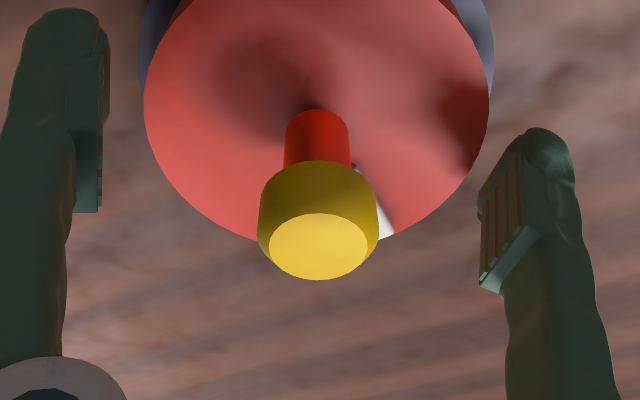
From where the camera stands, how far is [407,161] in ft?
0.501

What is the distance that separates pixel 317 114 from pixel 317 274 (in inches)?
1.74

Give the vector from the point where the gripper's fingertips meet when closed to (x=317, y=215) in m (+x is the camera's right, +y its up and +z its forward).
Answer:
(0.001, -0.024, -0.027)

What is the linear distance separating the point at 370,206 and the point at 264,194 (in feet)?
0.080

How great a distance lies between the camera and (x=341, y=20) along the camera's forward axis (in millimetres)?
124

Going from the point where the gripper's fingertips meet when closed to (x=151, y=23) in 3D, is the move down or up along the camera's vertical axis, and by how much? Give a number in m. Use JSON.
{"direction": "up", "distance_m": 0.029}

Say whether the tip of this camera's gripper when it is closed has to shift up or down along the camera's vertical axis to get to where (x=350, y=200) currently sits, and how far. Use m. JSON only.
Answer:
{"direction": "down", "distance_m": 0.021}

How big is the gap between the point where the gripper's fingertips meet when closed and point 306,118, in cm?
0.4

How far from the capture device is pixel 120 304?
264 millimetres

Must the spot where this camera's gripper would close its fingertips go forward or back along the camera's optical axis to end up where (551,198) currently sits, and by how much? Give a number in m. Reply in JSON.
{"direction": "back", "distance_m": 0.018}

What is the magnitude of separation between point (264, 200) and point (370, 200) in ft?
0.078

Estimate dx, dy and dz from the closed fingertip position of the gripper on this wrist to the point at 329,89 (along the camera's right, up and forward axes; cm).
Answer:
(0.4, 0.8, 0.2)

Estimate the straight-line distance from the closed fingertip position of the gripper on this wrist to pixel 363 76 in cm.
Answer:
1.7

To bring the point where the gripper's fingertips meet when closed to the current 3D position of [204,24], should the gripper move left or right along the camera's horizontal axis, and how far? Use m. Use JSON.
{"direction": "left", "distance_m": 0.026}

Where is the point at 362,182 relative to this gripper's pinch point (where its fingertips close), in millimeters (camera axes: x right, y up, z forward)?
(11, -17, -18)

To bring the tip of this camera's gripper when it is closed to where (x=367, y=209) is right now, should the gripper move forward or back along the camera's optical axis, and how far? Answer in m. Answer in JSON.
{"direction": "back", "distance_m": 0.023}

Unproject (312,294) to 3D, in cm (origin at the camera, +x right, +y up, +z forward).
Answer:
(-0.4, -4.8, 26.1)

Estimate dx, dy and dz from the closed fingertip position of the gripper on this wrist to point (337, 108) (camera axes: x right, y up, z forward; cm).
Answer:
(0.6, 0.4, 0.6)

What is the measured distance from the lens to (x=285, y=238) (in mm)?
112

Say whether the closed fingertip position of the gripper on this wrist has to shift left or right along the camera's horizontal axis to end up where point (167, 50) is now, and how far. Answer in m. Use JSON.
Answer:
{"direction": "left", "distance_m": 0.037}
